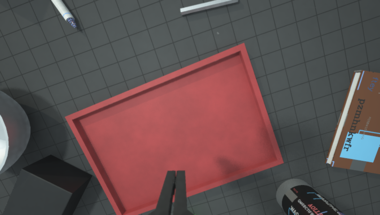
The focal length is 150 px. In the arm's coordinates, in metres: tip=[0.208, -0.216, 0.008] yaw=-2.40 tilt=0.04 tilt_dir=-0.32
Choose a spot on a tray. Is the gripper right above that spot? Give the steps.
Tray: pixel (179, 132)
Going straight down, the gripper lands at: (183, 136)
Error right in the picture ≈ -0.006 m
Error up in the picture ≈ 0.007 m
Picture right, in the arm's axes = (cos(yaw), sin(yaw)) = (cos(-2.40), sin(-2.40)) = (-0.737, -0.675)
Picture up, in the arm's axes = (-sin(yaw), cos(yaw)) = (0.675, -0.737)
Move = error right · picture right + error up · picture up = -0.006 · (-0.737, -0.675) + 0.007 · (0.675, -0.737) = (0.009, -0.001) m
New position = tip + move = (0.208, -0.216) + (0.009, -0.001) = (0.217, -0.217) m
Distance to move = √(0.009² + (-0.001)²) = 0.009 m
Lined up (within 0.02 m)? 0.009 < 0.02, so yes
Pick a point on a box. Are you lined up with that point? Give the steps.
Box: pixel (47, 188)
Going straight down, the gripper lands at: (183, 136)
Error right in the picture ≈ -0.175 m
Error up in the picture ≈ -0.058 m
Picture right, in the arm's axes = (cos(yaw), sin(yaw)) = (cos(-2.40), sin(-2.40)) = (-0.737, -0.675)
Picture up, in the arm's axes = (-sin(yaw), cos(yaw)) = (0.675, -0.737)
Move = error right · picture right + error up · picture up = -0.175 · (-0.737, -0.675) + (-0.058) · (0.675, -0.737) = (0.090, 0.161) m
New position = tip + move = (0.208, -0.216) + (0.090, 0.161) = (0.298, -0.055) m
Distance to move = √(0.090² + 0.161²) = 0.184 m
Lined up (within 0.02 m)? 0.184 ≥ 0.02, so no
